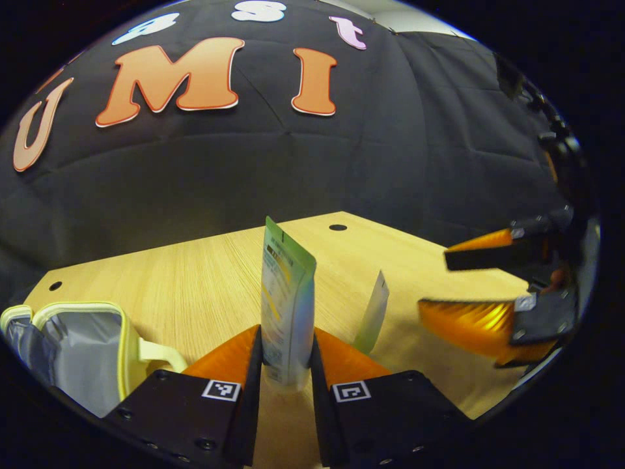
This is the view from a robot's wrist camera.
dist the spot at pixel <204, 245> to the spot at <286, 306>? about 49.8 centimeters
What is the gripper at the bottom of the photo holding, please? A flat, pale green and white packet or tube
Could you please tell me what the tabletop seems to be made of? It seems to be made of light-coloured wood.
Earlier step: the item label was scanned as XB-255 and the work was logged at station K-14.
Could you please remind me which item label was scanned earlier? XB-255
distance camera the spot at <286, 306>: about 9.9 centimeters
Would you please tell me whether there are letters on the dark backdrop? Yes, there are letters on the dark backdrop.
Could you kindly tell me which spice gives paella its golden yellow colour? Saffron
